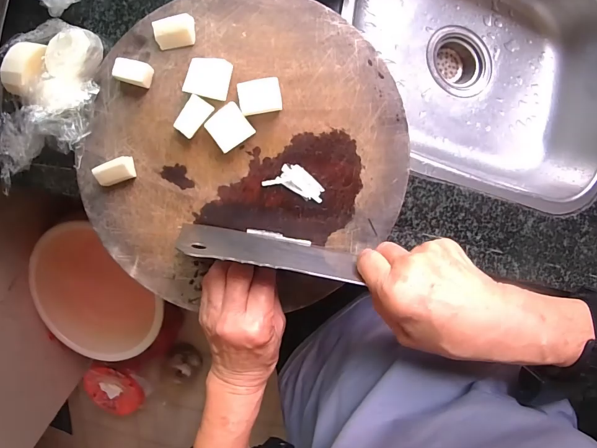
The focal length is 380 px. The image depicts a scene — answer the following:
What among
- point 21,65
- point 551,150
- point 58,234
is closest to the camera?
point 21,65

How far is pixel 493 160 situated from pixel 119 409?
1457mm

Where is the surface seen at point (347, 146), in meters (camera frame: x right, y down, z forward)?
(0.044, -0.068, 0.331)

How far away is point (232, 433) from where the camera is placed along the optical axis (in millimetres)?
309

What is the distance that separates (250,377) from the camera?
323mm

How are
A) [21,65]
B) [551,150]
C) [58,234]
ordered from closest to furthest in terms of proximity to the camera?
1. [21,65]
2. [551,150]
3. [58,234]

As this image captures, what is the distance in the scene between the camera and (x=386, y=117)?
1.067ft

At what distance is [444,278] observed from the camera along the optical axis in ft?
0.791

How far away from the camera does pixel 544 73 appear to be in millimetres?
488

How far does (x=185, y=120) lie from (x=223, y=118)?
32mm

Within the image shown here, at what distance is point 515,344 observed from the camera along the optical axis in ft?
0.732

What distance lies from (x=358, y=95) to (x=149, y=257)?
24.6 centimetres

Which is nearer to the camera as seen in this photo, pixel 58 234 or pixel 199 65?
pixel 199 65

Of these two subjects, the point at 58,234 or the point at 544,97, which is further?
the point at 58,234

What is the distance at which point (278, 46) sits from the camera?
308 millimetres

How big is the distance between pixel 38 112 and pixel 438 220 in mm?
416

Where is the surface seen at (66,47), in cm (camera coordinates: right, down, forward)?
(-21.8, -17.7, 29.2)

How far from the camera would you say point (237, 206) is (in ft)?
1.120

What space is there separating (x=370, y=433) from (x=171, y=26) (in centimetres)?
36.8

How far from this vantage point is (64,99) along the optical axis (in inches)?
11.37

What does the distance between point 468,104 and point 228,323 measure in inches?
18.48

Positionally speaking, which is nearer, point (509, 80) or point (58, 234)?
point (509, 80)

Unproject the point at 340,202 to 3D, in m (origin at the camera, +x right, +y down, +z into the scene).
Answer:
(0.038, -0.019, 0.342)
